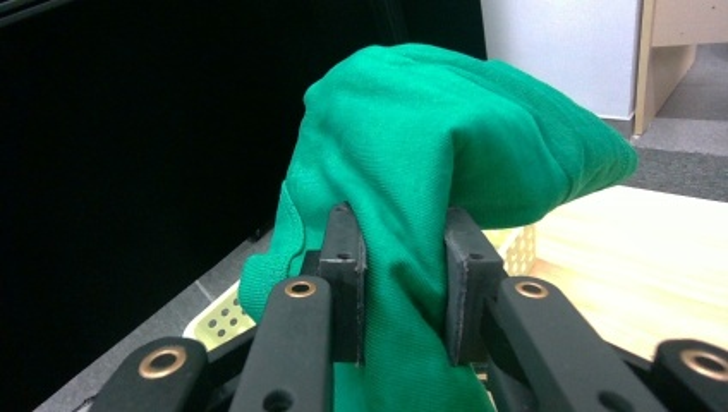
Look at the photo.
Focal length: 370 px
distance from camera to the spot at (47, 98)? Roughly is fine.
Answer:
81 cm
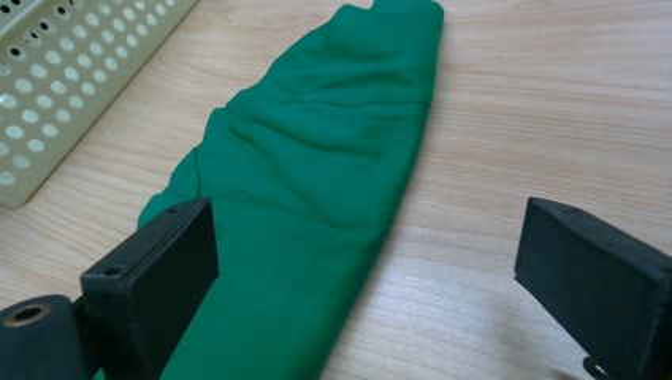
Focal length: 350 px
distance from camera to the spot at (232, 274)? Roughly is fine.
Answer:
16 cm
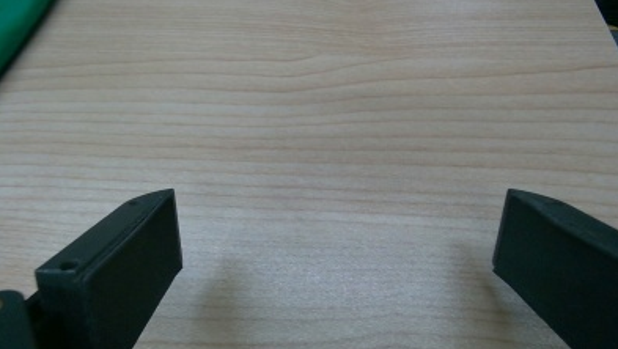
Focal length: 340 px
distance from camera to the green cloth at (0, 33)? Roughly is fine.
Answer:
17 cm
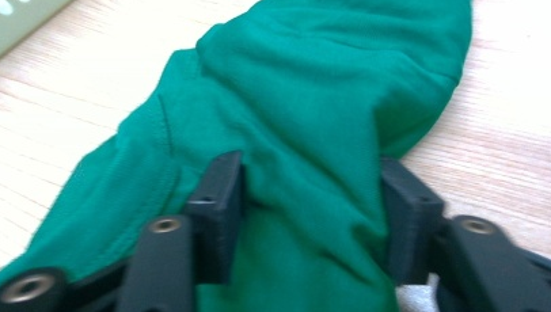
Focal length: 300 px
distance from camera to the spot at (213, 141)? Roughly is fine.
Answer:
10 cm
